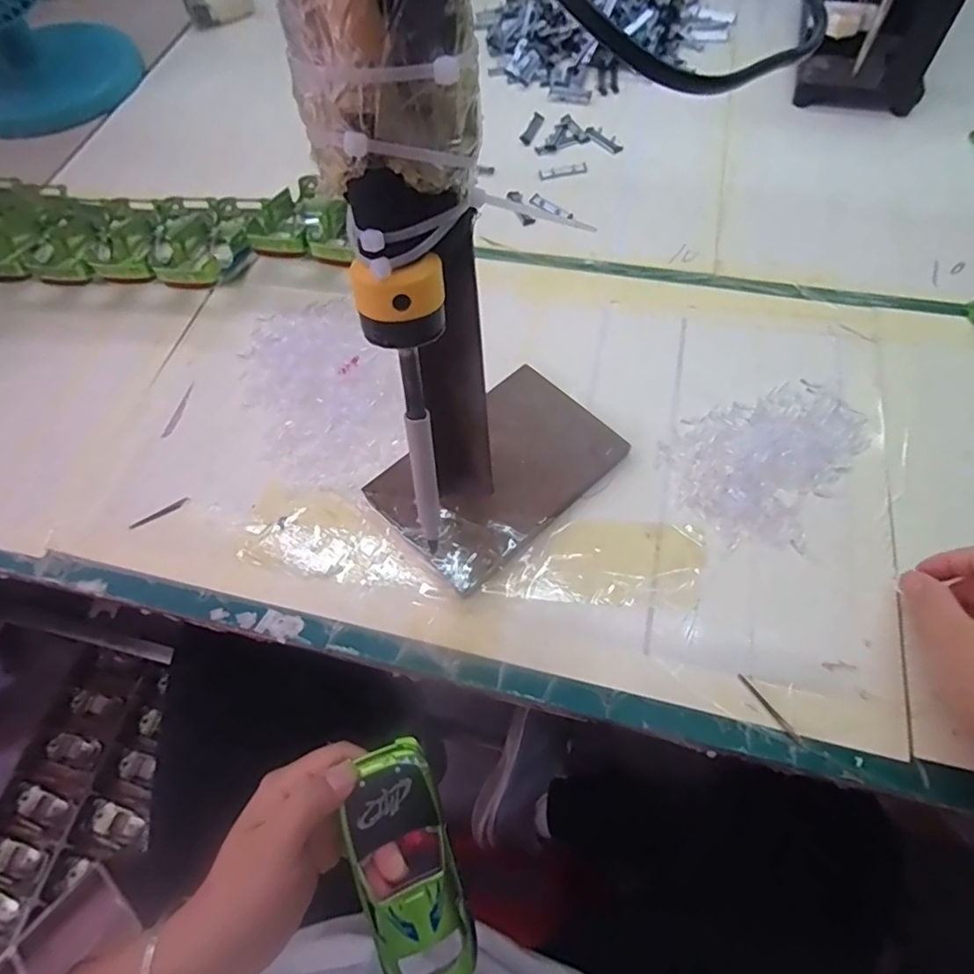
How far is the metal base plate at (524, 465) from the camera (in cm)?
36.8
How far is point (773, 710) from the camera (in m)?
0.302
